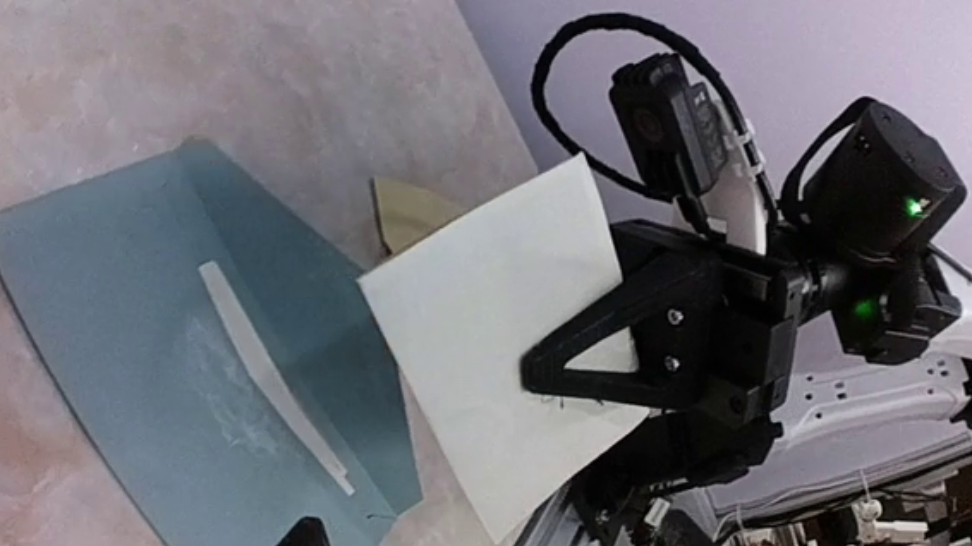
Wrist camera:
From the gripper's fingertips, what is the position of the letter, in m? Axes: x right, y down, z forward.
(-0.004, -0.029, 0.096)
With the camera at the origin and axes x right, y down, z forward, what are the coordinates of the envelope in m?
(-0.149, 0.029, 0.221)
